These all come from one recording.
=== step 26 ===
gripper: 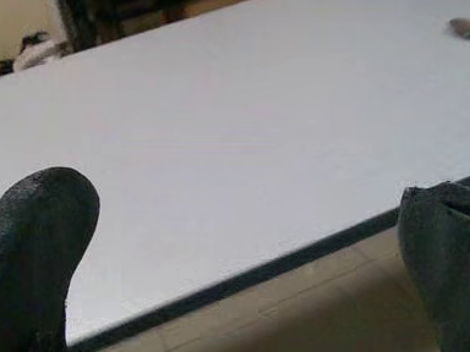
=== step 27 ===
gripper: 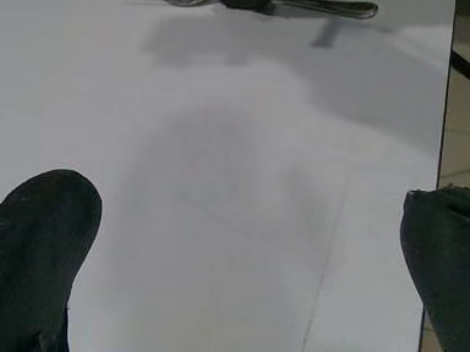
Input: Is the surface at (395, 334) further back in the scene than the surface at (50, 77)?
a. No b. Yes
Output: a
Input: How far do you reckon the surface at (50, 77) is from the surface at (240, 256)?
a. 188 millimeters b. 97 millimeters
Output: a
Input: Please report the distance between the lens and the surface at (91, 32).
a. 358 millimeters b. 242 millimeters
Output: a
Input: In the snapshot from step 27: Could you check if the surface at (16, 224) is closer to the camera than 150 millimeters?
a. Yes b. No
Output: a
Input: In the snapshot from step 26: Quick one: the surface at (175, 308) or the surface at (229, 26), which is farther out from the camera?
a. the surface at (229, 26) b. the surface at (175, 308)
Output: a
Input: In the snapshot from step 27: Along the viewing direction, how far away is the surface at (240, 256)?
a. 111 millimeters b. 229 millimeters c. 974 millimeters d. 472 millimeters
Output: b
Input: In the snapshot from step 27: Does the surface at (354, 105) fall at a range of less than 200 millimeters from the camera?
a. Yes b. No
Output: b
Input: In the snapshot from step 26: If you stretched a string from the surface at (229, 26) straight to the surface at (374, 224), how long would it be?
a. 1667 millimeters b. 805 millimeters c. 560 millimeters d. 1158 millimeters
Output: c
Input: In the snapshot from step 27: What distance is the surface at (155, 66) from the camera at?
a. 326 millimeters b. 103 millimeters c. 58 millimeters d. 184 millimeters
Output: a
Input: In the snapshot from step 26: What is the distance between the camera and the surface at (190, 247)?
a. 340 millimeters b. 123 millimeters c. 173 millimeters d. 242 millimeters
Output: a
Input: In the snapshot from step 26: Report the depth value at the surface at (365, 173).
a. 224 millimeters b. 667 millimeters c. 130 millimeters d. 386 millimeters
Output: d
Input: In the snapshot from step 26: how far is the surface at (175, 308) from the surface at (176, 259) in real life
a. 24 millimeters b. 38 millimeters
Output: b
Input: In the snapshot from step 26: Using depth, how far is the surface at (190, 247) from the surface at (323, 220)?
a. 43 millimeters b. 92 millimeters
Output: b
